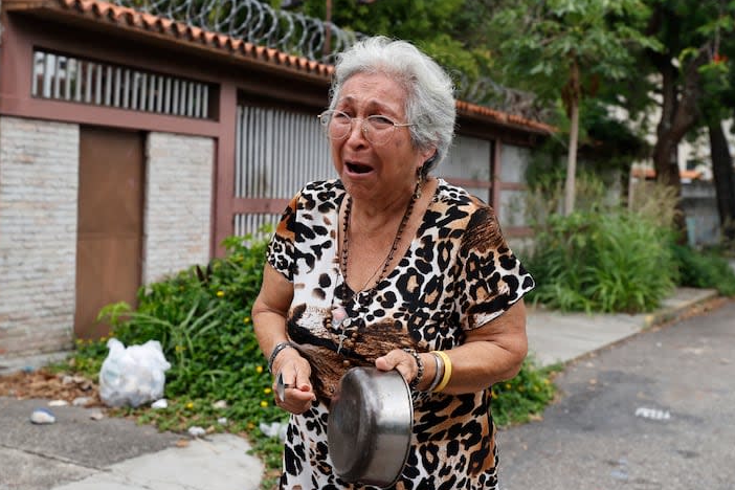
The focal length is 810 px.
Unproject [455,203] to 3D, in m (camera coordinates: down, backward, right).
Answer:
(-0.11, -2.16, 0.24)

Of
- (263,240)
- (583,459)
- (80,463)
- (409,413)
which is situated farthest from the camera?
(263,240)

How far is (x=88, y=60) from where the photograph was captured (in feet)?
24.4

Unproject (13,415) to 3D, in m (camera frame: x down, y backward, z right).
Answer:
(1.15, -5.41, -2.39)

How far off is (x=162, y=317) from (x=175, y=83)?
9.76 feet

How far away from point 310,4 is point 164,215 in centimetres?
854

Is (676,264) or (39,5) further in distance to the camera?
(676,264)

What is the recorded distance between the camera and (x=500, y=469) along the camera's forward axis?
514 cm

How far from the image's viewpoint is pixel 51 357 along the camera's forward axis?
23.1 feet

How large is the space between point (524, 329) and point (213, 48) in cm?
659

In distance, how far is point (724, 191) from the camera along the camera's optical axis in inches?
930

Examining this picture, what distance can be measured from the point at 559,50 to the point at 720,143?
531 inches

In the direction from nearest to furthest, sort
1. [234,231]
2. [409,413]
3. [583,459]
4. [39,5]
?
[409,413] < [583,459] < [39,5] < [234,231]

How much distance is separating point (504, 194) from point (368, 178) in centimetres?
1419

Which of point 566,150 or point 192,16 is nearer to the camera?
point 192,16

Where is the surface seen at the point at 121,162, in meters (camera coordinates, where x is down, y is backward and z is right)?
(-0.81, -7.94, -2.43)

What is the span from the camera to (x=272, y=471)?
4652mm

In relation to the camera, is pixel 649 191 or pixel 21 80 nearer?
pixel 21 80

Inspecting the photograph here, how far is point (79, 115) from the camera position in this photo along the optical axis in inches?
289

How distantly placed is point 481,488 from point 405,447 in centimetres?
51

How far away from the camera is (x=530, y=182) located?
54.8 ft

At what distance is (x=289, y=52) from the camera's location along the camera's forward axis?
10.2m

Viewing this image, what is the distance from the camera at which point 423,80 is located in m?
2.12
